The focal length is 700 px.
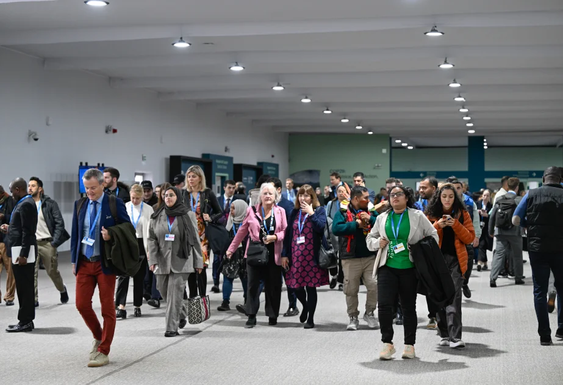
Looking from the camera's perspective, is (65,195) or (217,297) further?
(65,195)

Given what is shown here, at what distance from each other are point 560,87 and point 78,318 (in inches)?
561

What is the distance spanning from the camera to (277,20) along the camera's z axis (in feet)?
36.2

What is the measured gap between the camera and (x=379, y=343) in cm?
667

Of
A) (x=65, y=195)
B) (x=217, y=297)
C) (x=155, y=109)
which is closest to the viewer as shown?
(x=217, y=297)

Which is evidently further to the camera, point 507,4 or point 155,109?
point 155,109

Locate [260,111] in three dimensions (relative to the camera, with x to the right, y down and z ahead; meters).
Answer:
(-0.72, -2.71, 23.47)

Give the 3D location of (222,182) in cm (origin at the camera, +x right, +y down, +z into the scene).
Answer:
(-205, -35, 2455)

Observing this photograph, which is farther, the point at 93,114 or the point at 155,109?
the point at 155,109

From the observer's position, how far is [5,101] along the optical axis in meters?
13.1

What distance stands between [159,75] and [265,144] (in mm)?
12925

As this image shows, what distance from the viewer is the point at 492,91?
18.2 meters

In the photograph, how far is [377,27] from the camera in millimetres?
10859

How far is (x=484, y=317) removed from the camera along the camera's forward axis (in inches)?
323

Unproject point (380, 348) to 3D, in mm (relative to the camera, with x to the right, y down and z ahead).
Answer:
(909, 1429, 6445)

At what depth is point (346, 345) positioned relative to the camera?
21.6 ft

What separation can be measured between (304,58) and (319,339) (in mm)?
7971

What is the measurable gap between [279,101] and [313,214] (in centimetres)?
1378

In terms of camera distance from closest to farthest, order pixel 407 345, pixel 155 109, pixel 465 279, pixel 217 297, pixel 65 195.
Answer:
pixel 407 345, pixel 465 279, pixel 217 297, pixel 65 195, pixel 155 109

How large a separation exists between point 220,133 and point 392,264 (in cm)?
1869

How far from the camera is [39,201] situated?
891 centimetres

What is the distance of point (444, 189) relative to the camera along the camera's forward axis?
6508mm

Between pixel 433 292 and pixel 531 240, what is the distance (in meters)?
1.40
